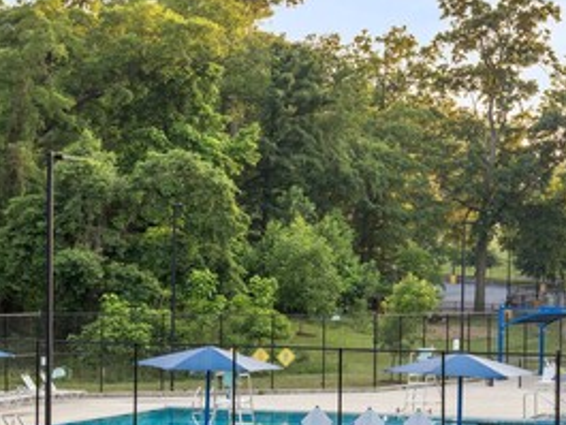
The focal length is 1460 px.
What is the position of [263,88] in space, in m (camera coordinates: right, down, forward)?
(-0.92, -6.13, 73.33)

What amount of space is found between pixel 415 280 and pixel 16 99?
1790cm

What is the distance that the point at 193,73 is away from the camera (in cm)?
6417

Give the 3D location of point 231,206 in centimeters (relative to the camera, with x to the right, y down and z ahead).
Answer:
(-198, -24, 5776)

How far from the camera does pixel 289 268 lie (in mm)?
63291

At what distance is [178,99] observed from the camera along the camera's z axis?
64886 millimetres

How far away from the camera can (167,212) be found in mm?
56881

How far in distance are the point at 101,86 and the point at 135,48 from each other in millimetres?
2464

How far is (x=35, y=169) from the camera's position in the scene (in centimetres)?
6023

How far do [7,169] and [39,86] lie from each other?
3.79 meters

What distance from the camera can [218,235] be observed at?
191 feet

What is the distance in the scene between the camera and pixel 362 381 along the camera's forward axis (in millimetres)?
49973

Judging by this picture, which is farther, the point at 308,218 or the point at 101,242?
the point at 308,218

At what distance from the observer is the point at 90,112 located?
64547 mm

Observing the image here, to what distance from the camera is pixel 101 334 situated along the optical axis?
165 feet

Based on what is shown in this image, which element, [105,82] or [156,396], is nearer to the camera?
[156,396]

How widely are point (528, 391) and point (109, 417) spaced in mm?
15103

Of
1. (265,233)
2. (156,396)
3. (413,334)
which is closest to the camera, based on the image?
(156,396)

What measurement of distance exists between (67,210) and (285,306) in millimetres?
12166

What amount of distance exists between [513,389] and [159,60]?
23343 mm

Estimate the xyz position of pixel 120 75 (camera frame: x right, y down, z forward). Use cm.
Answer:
(-692, -586, 6435)

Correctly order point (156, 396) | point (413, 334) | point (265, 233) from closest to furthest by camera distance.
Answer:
point (156, 396) → point (413, 334) → point (265, 233)

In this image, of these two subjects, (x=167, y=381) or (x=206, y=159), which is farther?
(x=206, y=159)
